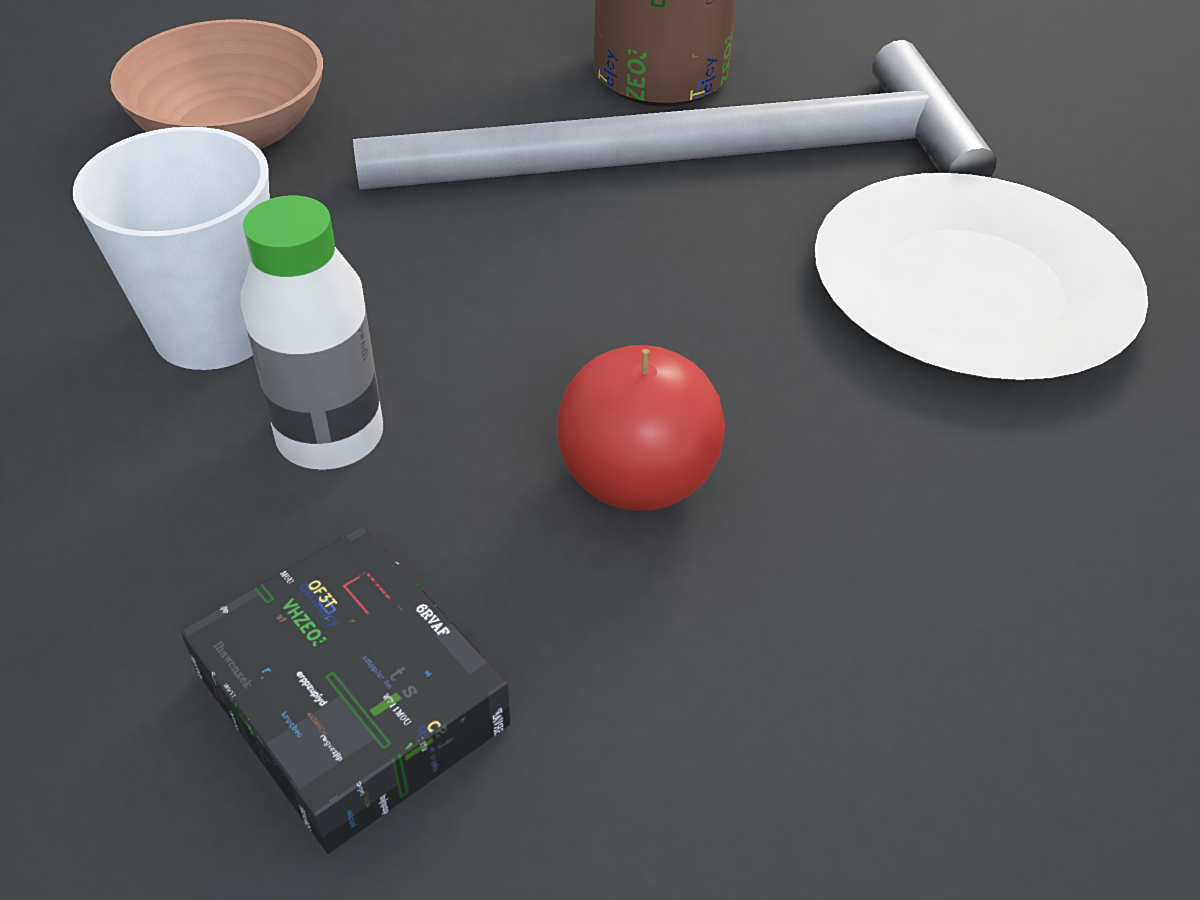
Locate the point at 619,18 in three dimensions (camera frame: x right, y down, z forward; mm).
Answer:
(10, -230, 638)

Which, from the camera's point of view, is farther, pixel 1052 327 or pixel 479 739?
pixel 1052 327

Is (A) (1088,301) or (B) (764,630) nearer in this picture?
(B) (764,630)

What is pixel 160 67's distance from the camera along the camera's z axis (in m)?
0.64

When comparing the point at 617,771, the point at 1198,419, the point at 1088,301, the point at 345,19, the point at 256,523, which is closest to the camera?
the point at 617,771

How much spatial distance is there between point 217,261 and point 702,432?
0.20m

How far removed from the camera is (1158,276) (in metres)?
0.58

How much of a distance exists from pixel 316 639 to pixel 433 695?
4.5 cm

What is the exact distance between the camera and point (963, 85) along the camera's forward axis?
2.282 feet

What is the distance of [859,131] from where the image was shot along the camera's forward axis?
634 mm

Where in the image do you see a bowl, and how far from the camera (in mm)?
(221, 79), 660 mm

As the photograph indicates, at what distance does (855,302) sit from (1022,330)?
78 mm

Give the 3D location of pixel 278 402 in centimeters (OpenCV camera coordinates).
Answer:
(-12.3, -1.8, 45.7)

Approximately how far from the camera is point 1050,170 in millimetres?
638

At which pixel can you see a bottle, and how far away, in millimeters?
(309,336), 429 millimeters

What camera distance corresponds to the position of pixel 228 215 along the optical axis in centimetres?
46.2

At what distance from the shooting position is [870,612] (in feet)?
1.44

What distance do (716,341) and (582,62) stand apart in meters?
0.25

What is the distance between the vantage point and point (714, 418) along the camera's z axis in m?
0.44
